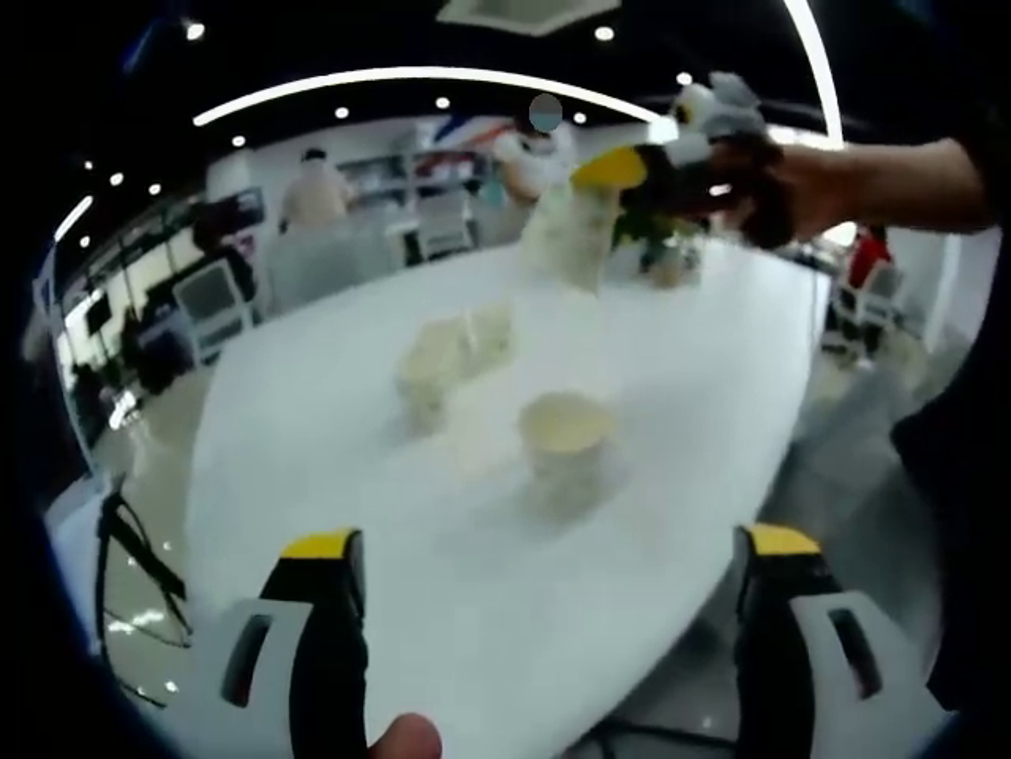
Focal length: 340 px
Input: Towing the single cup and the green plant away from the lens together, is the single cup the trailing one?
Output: yes
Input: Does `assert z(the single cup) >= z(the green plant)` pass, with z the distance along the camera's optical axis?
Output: no
